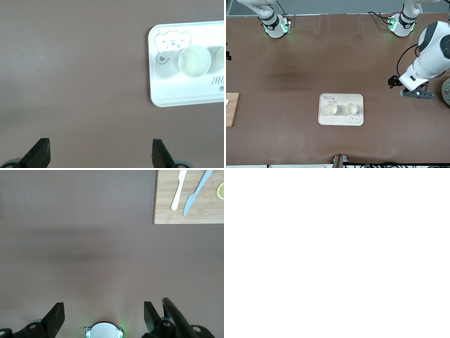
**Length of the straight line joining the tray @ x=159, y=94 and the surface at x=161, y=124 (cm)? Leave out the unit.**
9.0

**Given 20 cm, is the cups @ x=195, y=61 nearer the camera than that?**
no

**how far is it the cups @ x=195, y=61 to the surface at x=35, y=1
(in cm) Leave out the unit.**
44.7

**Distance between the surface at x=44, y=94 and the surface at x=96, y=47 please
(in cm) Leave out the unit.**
18.9

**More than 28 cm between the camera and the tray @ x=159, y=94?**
yes

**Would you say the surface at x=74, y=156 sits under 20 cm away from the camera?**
no

